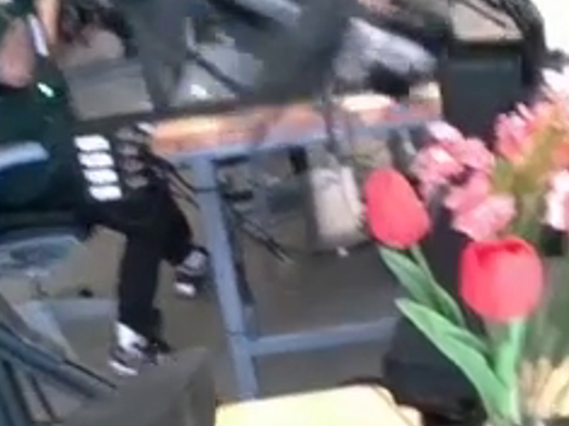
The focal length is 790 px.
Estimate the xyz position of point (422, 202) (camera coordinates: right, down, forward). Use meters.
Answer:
(0.089, -0.007, 0.503)

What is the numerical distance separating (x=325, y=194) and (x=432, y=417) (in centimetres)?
193.3

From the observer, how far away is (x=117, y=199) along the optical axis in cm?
201.8

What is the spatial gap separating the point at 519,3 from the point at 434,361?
27.6 centimetres

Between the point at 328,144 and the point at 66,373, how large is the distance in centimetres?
127.5

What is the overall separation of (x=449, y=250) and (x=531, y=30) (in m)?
0.19

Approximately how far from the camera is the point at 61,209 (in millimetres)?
2026

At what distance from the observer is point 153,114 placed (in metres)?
1.97

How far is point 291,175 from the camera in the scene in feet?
8.61

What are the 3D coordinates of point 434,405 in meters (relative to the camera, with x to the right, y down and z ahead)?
(0.116, 0.149, 0.597)

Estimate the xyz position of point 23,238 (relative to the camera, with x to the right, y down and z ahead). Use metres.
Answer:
(-0.658, 0.066, 2.028)

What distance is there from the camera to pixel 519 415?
20.52 inches

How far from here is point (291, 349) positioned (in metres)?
2.17

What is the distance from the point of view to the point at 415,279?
0.52 metres

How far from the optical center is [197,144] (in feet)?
6.01

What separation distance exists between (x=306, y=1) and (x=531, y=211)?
0.18 meters

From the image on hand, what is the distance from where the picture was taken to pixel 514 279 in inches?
16.51
